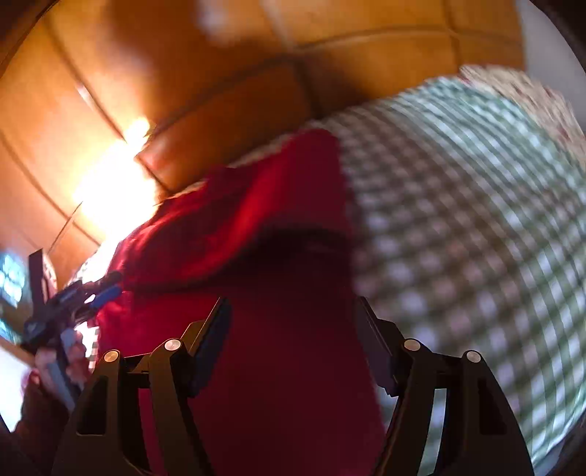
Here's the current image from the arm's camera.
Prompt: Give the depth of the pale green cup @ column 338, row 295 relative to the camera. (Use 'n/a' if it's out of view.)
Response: n/a

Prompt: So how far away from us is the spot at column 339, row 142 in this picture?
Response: 29.1 centimeters or so.

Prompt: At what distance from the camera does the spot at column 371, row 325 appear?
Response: It's roughly 8.8 centimeters from the lens.

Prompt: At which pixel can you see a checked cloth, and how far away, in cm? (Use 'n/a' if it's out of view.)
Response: column 458, row 219, 17.3 centimeters

